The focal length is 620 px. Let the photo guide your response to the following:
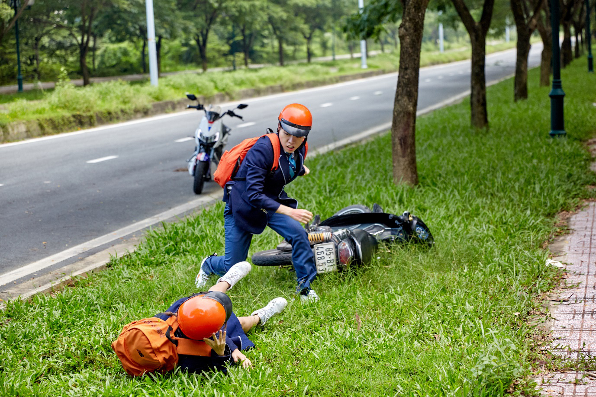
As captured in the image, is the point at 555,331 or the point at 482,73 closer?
the point at 555,331

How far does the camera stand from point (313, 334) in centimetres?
382

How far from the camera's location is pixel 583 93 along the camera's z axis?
16.4 meters

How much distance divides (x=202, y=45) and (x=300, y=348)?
3258cm

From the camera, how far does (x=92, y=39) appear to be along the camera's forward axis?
3625cm

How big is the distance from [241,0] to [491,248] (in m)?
29.0

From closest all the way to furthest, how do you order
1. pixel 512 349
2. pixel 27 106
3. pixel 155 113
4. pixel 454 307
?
1. pixel 512 349
2. pixel 454 307
3. pixel 27 106
4. pixel 155 113

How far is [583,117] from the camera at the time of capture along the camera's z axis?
11.7 m

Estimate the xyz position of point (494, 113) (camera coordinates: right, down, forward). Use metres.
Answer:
(4.25, -1.84, 13.32)

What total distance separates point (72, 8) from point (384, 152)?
1958 cm

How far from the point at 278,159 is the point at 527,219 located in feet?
9.51

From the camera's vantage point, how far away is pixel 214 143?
27.0 ft

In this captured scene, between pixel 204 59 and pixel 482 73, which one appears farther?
pixel 204 59

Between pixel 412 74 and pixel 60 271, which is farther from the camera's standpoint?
pixel 412 74

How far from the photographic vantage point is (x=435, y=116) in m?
13.9

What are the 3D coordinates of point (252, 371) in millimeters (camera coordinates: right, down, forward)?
(-252, 951, 3389)

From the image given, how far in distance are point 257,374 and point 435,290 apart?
5.16ft

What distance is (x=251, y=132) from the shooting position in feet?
43.7

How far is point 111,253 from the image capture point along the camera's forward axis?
5.88 metres

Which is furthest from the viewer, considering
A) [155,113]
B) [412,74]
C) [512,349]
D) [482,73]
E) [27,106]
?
[155,113]

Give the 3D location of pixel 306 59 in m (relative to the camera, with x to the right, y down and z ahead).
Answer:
(0.72, -11.55, 51.00)

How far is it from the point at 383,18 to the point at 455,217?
28.6 ft

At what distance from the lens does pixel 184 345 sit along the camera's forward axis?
338 cm
